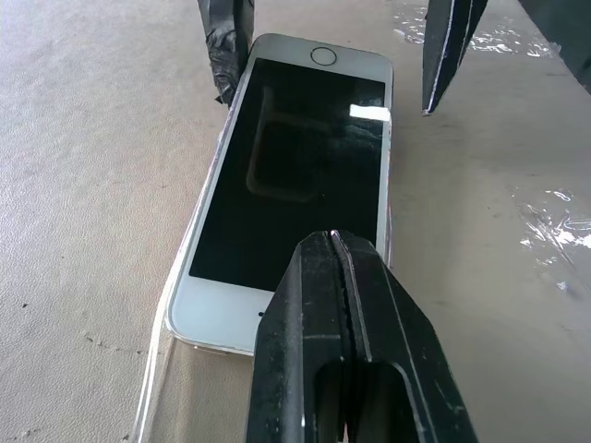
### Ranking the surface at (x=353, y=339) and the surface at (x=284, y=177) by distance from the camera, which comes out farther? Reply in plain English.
When the surface at (x=353, y=339) and the surface at (x=284, y=177) are compared by camera distance, the farther is the surface at (x=284, y=177).

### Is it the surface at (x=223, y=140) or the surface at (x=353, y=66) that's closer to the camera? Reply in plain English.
Of the surface at (x=223, y=140) and the surface at (x=353, y=66), the one in front from the camera's view is the surface at (x=223, y=140).

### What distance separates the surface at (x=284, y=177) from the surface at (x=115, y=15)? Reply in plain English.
The direct distance between the surface at (x=284, y=177) and the surface at (x=115, y=15) works out to 14.3 centimetres.

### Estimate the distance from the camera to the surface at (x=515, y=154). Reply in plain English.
The surface at (x=515, y=154) has a depth from the camera of 15.3 centimetres.

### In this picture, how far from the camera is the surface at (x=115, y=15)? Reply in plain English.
The distance between the lens and the surface at (x=115, y=15) is 18.5 centimetres.

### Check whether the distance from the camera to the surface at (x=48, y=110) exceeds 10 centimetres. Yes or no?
Yes.

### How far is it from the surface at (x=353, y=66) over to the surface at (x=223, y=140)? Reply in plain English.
Measured in 3D, the distance from the surface at (x=353, y=66) to the surface at (x=223, y=140) is 6.6 centimetres.

